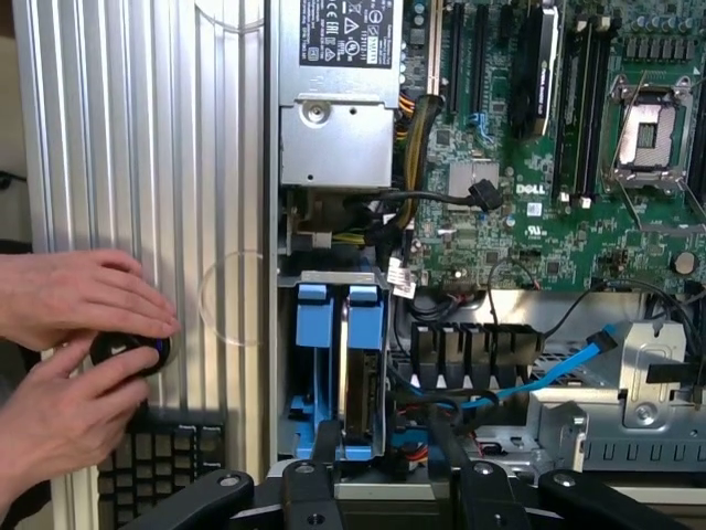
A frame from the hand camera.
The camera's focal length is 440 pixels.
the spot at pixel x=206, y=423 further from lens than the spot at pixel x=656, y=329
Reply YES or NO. YES.
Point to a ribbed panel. x=221, y=165
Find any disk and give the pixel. x=362, y=388
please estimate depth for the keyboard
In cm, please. 41.8 centimetres.
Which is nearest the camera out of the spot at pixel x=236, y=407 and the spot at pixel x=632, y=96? The spot at pixel x=632, y=96.
